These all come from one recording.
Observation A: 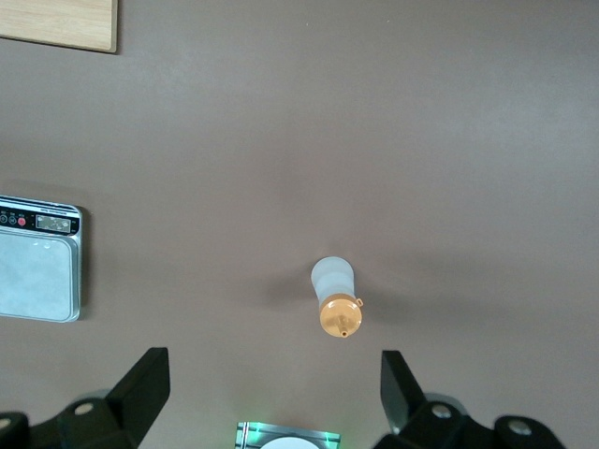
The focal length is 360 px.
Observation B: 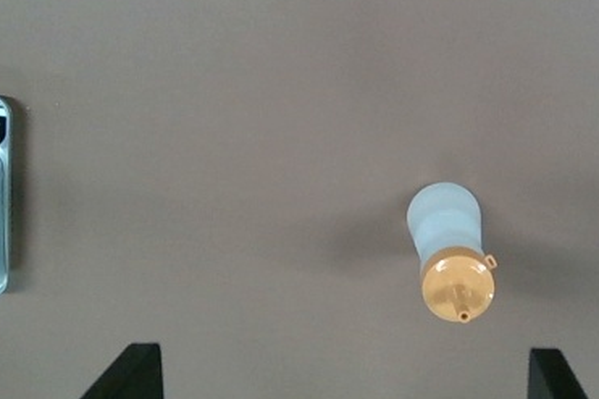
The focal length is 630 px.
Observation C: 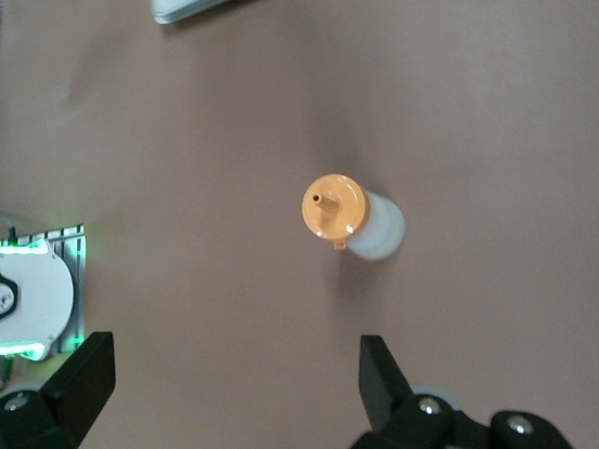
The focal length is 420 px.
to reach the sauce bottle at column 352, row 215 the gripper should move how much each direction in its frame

3.1 inches to the right, 0.8 inches up and 6.6 inches forward

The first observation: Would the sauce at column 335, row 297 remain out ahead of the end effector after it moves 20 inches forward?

No

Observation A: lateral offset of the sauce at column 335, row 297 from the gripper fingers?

2.2 inches to the right

